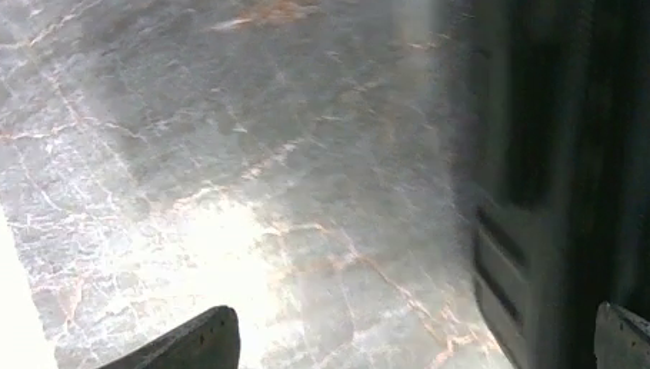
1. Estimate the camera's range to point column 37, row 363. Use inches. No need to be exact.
10 inches
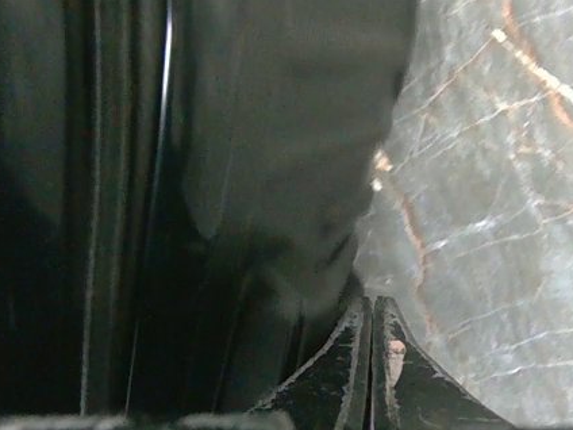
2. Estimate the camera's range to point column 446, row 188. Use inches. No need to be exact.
7 inches
